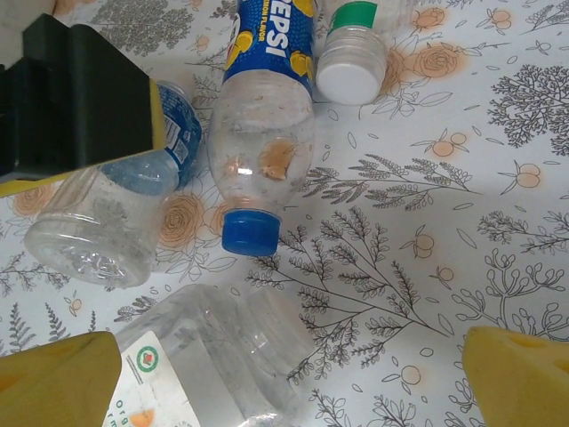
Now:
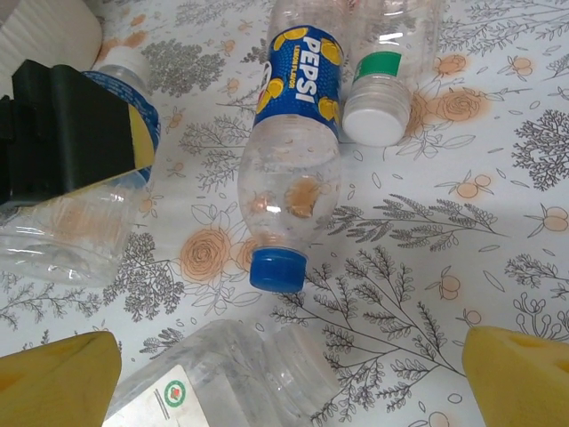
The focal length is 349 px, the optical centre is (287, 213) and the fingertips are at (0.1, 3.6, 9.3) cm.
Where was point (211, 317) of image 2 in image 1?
[185, 283]
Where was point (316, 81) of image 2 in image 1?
[288, 34]
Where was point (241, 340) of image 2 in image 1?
[215, 304]
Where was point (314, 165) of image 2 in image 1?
[288, 126]
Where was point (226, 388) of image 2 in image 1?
[201, 352]
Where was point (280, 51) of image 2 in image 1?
[249, 1]
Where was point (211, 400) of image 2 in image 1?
[185, 365]
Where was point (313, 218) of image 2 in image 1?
[287, 180]
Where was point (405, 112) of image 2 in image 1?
[381, 67]
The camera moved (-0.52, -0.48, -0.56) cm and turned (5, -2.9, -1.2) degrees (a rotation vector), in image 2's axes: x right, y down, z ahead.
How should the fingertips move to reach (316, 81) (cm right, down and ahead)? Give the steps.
Match in image 1: (288, 34)
Lens distortion: small, but the parallax is too slight for a reliable depth
Depth by eye ≈ 21.5 cm
Right of the camera = (x − centre x) × depth ÷ focal length = (316 − 287) × 21.5 ÷ 349 = 1.8 cm
Down from the camera = (y − centre y) × depth ÷ focal length = (81 − 213) × 21.5 ÷ 349 = -8.1 cm
Offset = (right, down, depth) − fingertips = (1.8, -8.1, 21.5) − (0.1, 3.6, 9.3) = (1.7, -11.7, 12.2) cm
Would closing now pinch that exact spot? no
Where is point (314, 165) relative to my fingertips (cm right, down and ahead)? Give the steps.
Match in image 1: (288, 126)
Lens distortion: small
With the camera's turn undone = (288, 126) rotated by (-5, 2.9, 1.2) degrees = (307, 158)
Shift in x = 307 − 314 = -7 px, too small to triangulate
Depth by eye ≈ 19.0 cm
Right of the camera = (x − centre x) × depth ÷ focal length = (314 − 287) × 19.0 ÷ 349 = 1.5 cm
Down from the camera = (y − centre y) × depth ÷ focal length = (165 − 213) × 19.0 ÷ 349 = -2.6 cm
Offset = (right, down, depth) − fingertips = (1.5, -2.6, 19.0) − (0.1, 3.6, 9.3) = (1.4, -6.2, 9.7) cm
Would closing now pinch that exact spot? no
